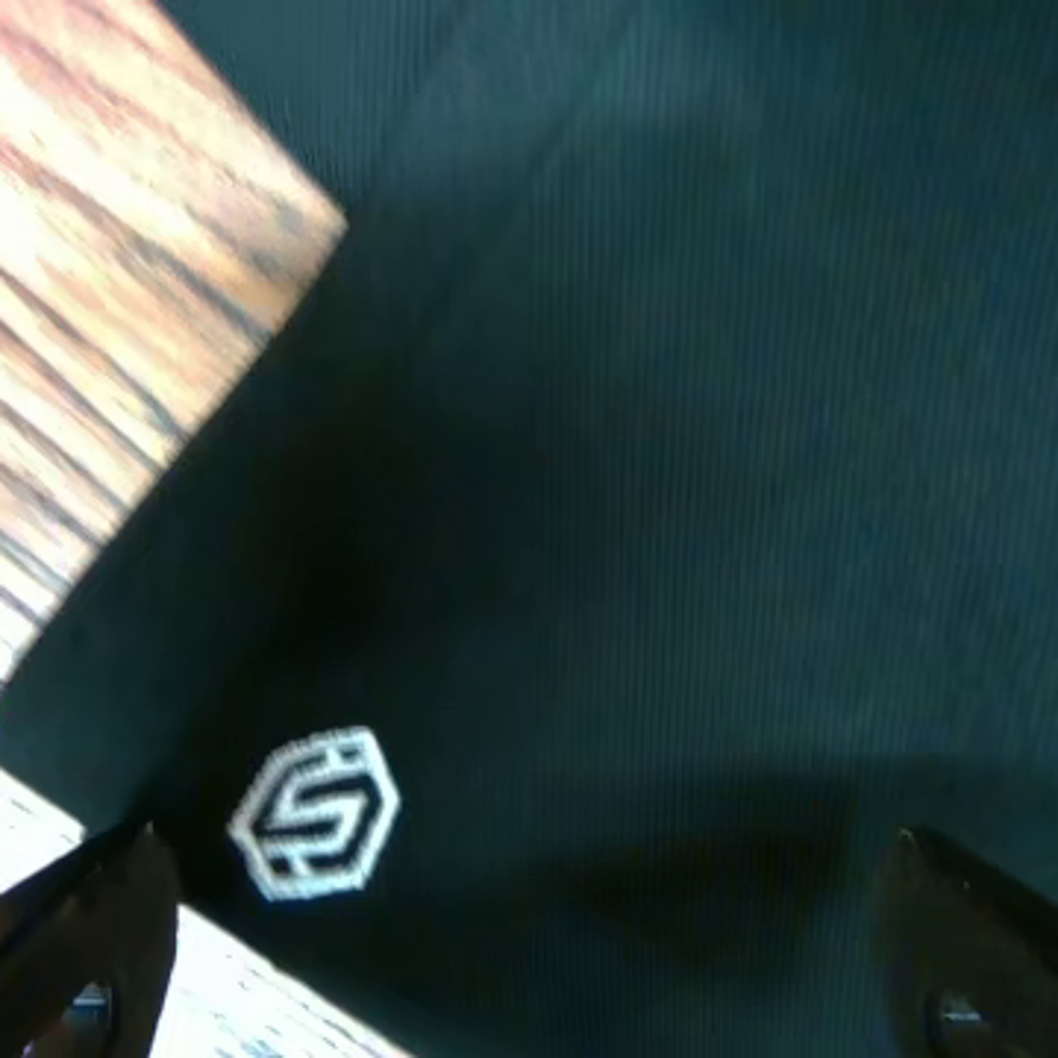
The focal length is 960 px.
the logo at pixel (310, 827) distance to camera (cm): 10.7
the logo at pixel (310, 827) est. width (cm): 1.9
